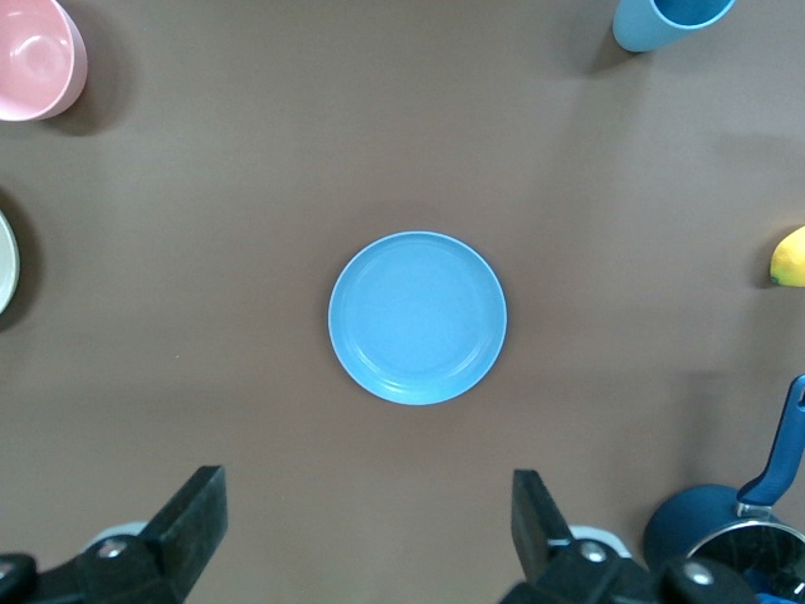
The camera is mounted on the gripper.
### What is the separation between the fingertips and the blue plate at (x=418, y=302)? (Unit: inches)
15.6

